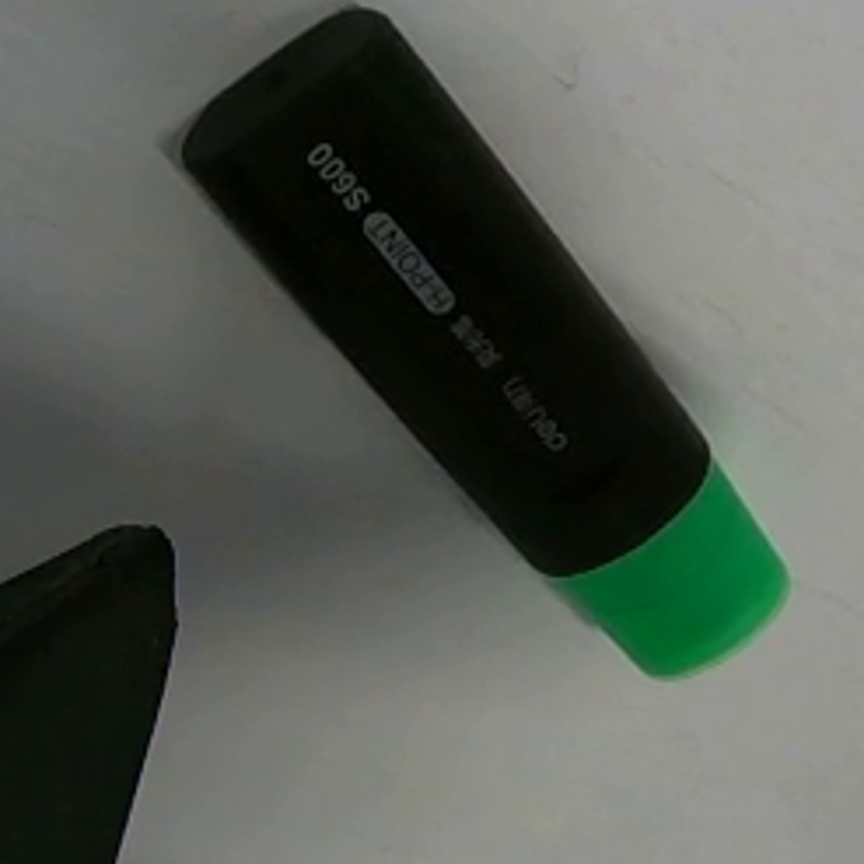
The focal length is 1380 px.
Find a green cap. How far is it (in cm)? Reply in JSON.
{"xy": [701, 585], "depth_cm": 18.1}
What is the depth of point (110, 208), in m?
0.135
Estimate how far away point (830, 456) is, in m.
0.202
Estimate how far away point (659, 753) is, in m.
0.234
